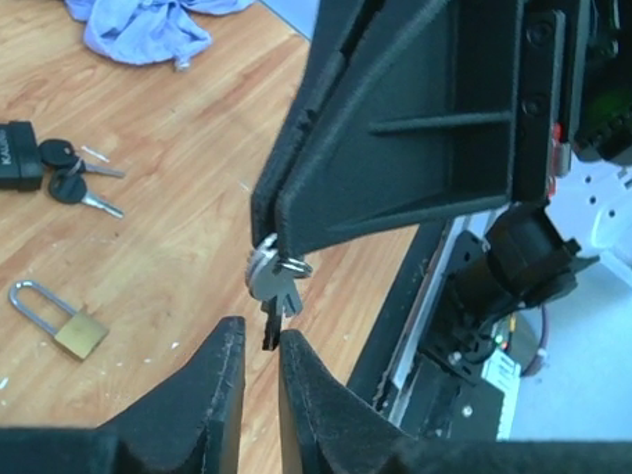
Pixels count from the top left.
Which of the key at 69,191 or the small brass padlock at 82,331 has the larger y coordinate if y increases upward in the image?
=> The key.
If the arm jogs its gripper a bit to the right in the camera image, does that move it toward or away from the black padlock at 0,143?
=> Away from.
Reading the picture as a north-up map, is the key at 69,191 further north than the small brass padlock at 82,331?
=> Yes.
